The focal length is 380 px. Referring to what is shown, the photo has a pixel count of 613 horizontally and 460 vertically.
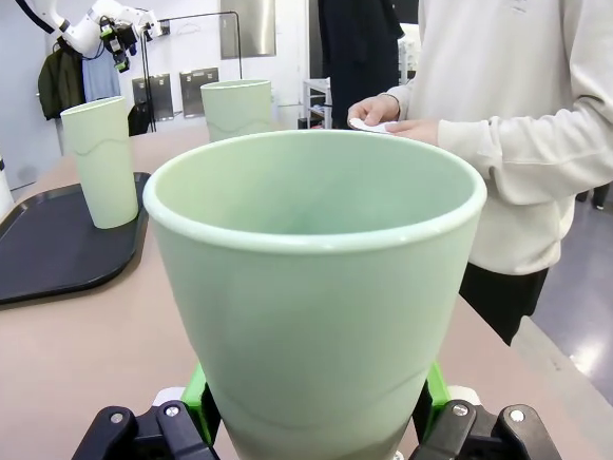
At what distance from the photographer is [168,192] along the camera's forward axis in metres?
0.091

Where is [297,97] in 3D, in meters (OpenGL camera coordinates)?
(-0.111, 1.531, -4.235)

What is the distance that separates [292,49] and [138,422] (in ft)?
14.467

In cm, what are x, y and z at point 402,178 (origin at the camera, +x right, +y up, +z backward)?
(2.8, 1.5, -10.8)

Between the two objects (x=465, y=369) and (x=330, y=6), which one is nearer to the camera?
(x=465, y=369)

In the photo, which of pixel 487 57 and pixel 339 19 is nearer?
pixel 487 57

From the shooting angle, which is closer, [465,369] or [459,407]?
[459,407]

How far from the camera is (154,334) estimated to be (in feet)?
0.917

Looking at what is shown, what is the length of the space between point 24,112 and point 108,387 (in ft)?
14.849

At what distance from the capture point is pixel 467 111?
0.487 m

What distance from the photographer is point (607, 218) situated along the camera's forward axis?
8.259 feet

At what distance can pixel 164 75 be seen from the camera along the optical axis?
144.31 inches

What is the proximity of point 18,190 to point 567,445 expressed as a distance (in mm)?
4933

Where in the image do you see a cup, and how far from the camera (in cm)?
(313, 291), 5.9 cm

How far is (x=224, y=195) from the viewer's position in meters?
0.112

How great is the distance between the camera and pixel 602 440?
92.4 cm

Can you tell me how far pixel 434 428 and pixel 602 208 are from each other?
3.718 metres

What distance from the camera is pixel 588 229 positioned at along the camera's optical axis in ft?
7.748
